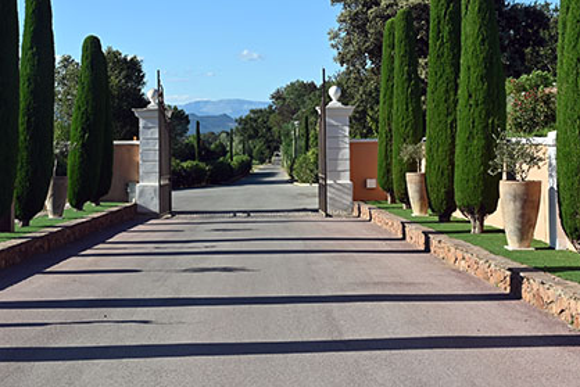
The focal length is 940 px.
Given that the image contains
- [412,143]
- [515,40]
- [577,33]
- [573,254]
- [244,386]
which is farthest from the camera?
[515,40]

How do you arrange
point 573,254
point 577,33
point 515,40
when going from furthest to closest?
point 515,40 > point 573,254 > point 577,33

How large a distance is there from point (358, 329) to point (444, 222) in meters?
11.7

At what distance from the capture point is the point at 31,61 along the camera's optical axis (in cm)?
2046

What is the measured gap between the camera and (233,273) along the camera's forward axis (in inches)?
529

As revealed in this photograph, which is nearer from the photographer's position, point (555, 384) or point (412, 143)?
point (555, 384)

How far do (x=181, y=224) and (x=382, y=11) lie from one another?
70.1 feet

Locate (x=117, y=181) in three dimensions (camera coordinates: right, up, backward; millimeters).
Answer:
(-6276, 456, -34172)

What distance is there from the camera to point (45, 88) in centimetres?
2052

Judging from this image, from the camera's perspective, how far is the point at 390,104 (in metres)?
27.5

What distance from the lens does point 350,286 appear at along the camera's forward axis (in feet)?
39.5

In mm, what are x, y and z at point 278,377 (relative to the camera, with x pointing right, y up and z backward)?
(-88, -1342, -6979)

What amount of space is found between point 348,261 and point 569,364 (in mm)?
7815

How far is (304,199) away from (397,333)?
2789 cm

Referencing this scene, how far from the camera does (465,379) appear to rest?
695cm

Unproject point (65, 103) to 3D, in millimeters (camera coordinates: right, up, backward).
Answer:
(-12338, 4959, -51468)

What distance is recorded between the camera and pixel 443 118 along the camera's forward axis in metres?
19.1

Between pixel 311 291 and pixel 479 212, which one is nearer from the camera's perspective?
pixel 311 291

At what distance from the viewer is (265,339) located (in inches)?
335

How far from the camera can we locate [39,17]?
20.8 metres

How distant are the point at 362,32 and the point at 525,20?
751cm

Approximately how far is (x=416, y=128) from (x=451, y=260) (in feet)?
34.5
